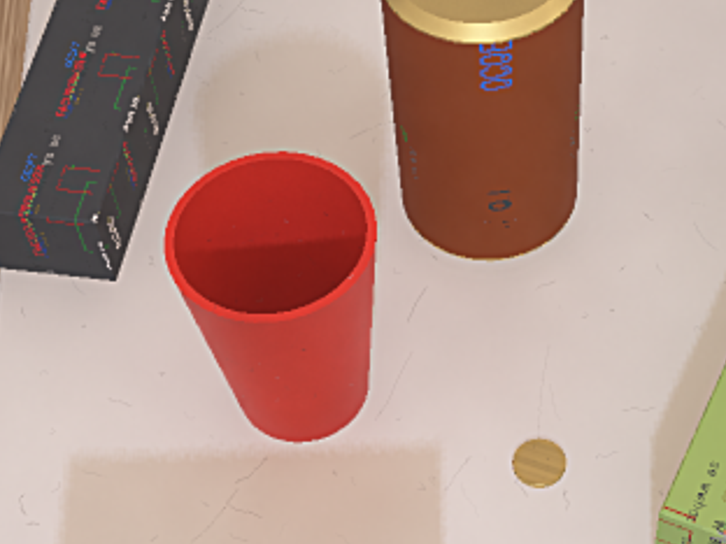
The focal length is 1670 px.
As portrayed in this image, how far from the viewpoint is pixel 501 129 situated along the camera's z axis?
21.69 inches

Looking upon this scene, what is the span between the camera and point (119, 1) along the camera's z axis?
658 millimetres

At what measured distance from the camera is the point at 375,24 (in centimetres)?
69.0

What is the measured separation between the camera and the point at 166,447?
58.0cm

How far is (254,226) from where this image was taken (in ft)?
1.825

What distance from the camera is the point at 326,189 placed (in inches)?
21.20

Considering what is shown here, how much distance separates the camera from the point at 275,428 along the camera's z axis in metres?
0.569

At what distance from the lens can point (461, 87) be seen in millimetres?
536
